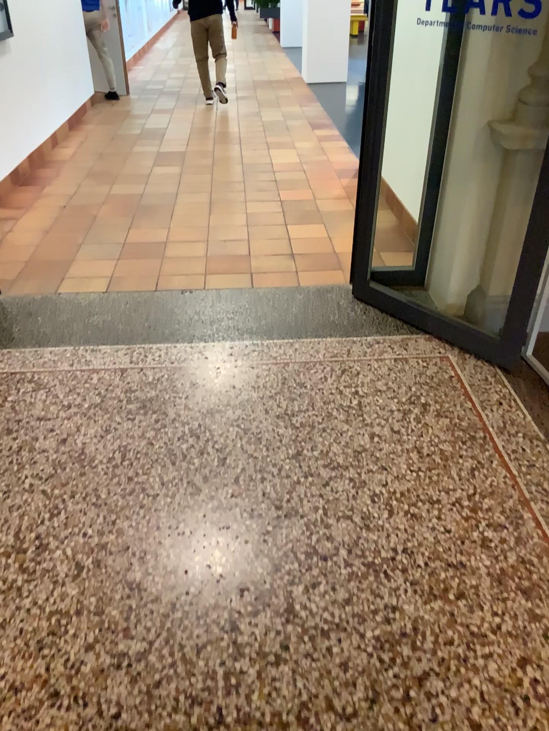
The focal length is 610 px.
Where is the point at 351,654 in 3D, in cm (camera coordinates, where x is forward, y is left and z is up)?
(148, -19, -72)

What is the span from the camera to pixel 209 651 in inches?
58.3

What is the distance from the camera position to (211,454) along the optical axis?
2092 mm

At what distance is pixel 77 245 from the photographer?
144 inches

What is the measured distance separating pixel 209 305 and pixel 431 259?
110 cm

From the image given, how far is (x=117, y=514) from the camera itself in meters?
1.86

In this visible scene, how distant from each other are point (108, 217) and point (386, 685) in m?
3.44

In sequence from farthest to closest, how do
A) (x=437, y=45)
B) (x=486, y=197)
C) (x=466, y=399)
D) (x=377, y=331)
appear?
(x=437, y=45) > (x=377, y=331) > (x=486, y=197) > (x=466, y=399)

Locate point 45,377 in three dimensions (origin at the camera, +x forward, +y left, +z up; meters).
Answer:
(2.48, 0.93, -0.08)

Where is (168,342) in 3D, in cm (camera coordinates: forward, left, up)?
(271, 47, 7)

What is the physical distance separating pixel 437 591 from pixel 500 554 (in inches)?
9.5

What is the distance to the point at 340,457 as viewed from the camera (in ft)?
6.80

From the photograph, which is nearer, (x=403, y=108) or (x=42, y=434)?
(x=42, y=434)

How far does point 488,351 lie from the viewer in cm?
254

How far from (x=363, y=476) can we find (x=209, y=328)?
114 cm

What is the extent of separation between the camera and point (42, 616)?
156 centimetres

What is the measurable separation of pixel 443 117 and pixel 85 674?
7.90 ft

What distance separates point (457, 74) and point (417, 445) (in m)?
1.51

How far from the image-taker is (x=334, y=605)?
1.59 meters

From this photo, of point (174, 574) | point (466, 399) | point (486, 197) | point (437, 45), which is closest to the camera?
point (174, 574)

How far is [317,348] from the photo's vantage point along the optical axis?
2662mm

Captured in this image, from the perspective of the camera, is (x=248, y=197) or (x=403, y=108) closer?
(x=403, y=108)

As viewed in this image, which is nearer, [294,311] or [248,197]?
[294,311]
